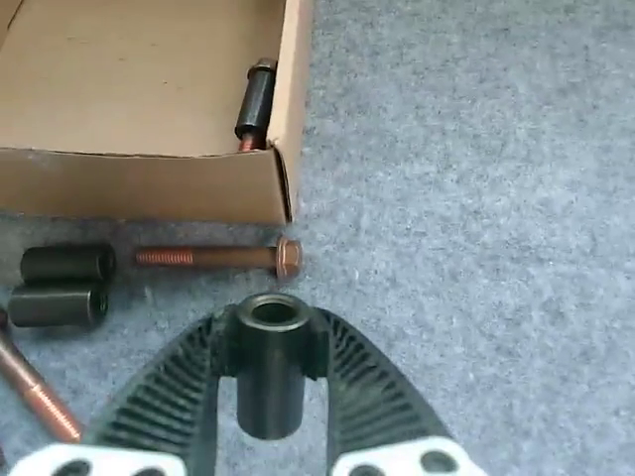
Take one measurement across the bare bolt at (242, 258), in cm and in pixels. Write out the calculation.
Physical span: about 7.3 cm
Edges: (136, 258), (301, 258)
Span in the image = 301 - 136 = 165 px
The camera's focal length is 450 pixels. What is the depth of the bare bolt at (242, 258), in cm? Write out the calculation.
Distance = focal length * physical span / span in the image = 450 * 7.3 / 165 = 19.9 cm
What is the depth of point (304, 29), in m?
0.209
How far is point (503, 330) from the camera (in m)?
0.192
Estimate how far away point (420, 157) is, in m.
0.227
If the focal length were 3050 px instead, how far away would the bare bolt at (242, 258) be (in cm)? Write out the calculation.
Distance = focal length * physical span / span in the image = 3050 * 7.3 / 165 = 134.9 cm
